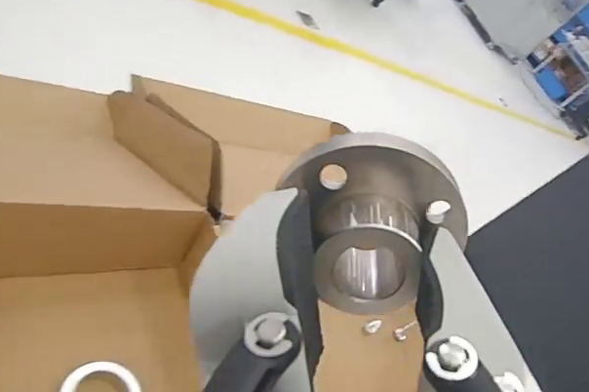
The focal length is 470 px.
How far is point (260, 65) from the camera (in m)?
2.11
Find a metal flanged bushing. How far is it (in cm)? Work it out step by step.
Location: (373, 187)
Opposite edges: (313, 242), (457, 188)
Apparent size = sqrt((457 - 313)^2 + (242 - 188)^2) = 154 px
Real size: about 4.4 cm
Distance from the camera = focal length * real size / apparent size = 470 * 4.4 / 154 = 13.4 cm
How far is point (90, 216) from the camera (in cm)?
31.5
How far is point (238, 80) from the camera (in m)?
1.94
